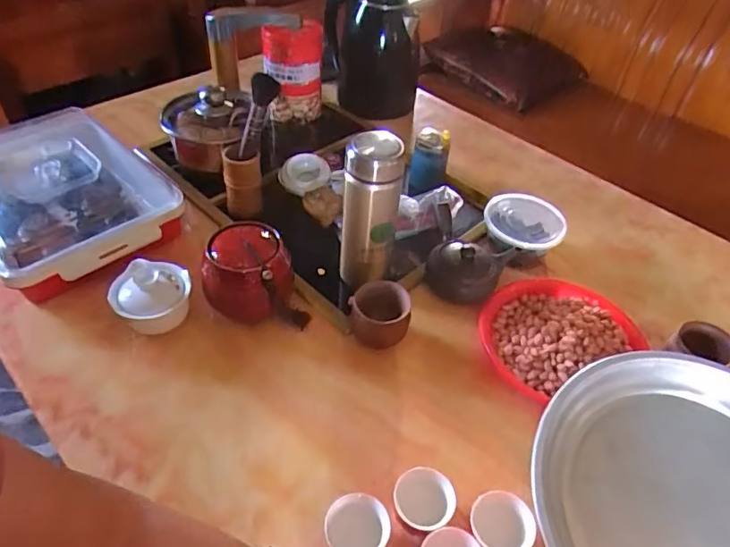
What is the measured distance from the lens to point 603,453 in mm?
519

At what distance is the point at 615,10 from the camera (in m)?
1.509

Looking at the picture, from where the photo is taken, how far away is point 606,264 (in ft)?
2.499

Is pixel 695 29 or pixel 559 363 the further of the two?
pixel 695 29

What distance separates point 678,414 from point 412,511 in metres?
0.292

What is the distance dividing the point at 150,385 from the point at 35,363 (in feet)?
0.427

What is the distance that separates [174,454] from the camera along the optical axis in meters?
0.519

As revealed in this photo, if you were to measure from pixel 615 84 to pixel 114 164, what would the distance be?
1.373 m

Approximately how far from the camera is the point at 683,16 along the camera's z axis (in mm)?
1457

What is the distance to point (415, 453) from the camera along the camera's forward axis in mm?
548

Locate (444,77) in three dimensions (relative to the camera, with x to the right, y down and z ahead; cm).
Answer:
(18.8, -46.7, 125.6)

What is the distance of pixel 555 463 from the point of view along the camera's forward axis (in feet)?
1.662

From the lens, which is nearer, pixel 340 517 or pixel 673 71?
pixel 340 517

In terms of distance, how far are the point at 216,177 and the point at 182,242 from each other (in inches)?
4.72

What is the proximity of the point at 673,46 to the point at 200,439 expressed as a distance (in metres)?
1.571

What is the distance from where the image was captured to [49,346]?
1.966 ft

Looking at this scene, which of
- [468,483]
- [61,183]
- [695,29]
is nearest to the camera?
[468,483]

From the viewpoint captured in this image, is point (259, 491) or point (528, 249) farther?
point (528, 249)

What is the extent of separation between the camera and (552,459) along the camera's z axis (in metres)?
0.506

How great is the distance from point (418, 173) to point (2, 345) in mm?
593

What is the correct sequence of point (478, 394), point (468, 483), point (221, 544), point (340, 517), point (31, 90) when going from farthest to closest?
point (31, 90) > point (478, 394) > point (468, 483) > point (340, 517) > point (221, 544)

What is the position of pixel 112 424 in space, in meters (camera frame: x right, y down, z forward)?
(-0.257, 0.154, 0.538)

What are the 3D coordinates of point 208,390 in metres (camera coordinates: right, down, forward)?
(-0.173, 0.130, 0.587)
